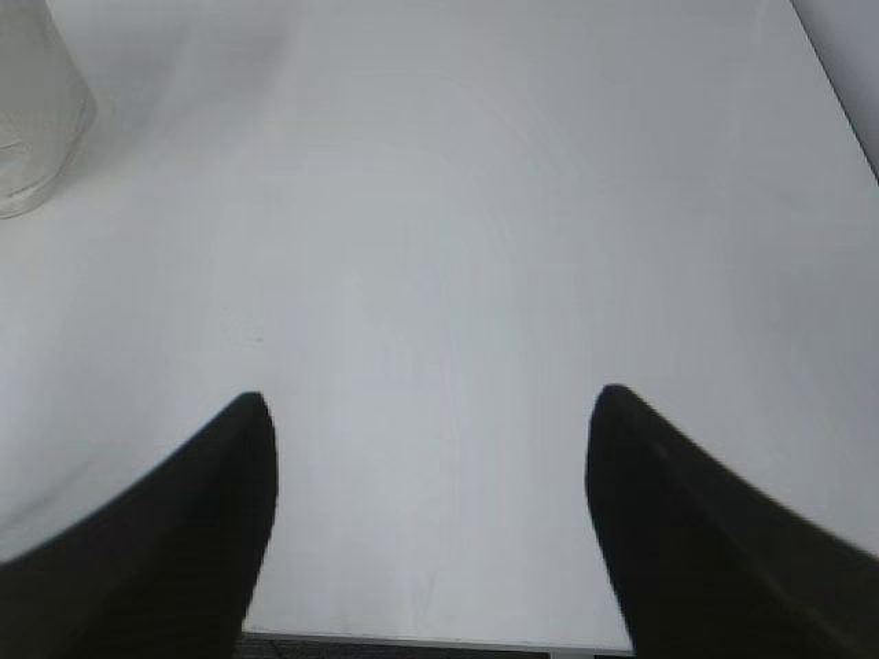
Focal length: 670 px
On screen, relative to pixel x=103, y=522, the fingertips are higher.
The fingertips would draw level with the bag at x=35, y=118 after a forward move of 12.7 in.
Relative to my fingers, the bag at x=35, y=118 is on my left.
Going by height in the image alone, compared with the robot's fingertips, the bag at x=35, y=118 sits higher.
